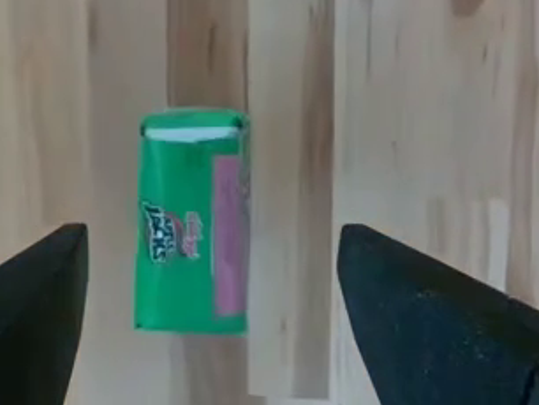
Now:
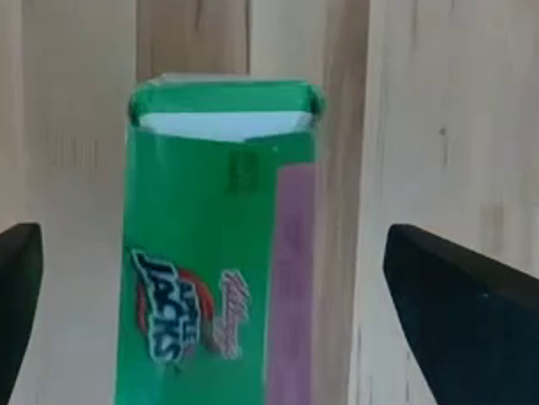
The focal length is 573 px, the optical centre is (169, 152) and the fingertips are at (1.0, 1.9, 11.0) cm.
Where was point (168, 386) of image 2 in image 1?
[161, 276]
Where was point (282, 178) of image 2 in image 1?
[217, 161]
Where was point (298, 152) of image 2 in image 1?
[227, 148]
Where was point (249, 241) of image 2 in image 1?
[200, 194]
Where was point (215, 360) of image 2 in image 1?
[185, 260]
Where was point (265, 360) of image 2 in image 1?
[212, 261]
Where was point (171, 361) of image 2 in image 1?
[161, 261]
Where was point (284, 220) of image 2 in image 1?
[220, 184]
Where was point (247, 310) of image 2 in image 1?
[201, 233]
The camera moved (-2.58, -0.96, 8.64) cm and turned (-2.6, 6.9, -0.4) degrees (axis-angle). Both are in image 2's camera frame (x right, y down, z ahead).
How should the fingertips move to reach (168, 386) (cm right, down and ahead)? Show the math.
Match in image 1: (161, 276)
Lens distortion: small
Corrected for the turn = (161, 276) rotated by (2.6, -6.9, 0.4) degrees = (91, 250)
Shift in y = 250 - 386 = -136 px
Pixels from centre = 250 - 152 = 98 px
Depth = (focal length · move down - pixels from centre · move ahead) / shift = (573 · (-0.96) - 98 · 8.64) / (-136) = (-550.08 - 846.72) / (-136) = -1396.8 / (-136) = 10.3 cm
Right of the camera = (x - centre x) · depth / focal length = (168 - 169) · 10.3 / 573 = 0.0 cm
Down from the camera = (y - centre y) · depth / focal length = (386 - 152) · 10.3 / 573 = 4.2 cm
Offset = (right, down, depth) - fingertips = (0.0, 4.2, 10.3) - (1.0, 1.9, 11.0) = (-1.0, 2.3, -0.7) cm
Would the fingertips close on that exact spot? no
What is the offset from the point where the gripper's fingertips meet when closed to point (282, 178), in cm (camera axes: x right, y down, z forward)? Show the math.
Match in image 1: (217, 161)
Lens distortion: small
Corrected for the turn = (217, 161) rotated by (2.6, -6.9, 0.4) degrees = (148, 135)
Shift in x = 148 - 282 = -134 px
Pixels from centre = 148 - 169 = -21 px
Depth = (focal length · move right - pixels from centre · move ahead) / shift = (573 · (-2.58) - (-21) · 8.64) / (-134) = (-1478.34 - (-181.44)) / (-134) = -1296.9 / (-134) = 9.7 cm
Right of the camera = (x - centre x) · depth / focal length = (282 - 169) · 9.7 / 573 = 1.9 cm
Down from the camera = (y - centre y) · depth / focal length = (178 - 152) · 9.7 / 573 = 0.4 cm
Offset = (right, down, depth) - fingertips = (1.9, 0.4, 9.7) - (1.0, 1.9, 11.0) = (0.9, -1.5, -1.3) cm
Would the fingertips close on that exact spot? maybe
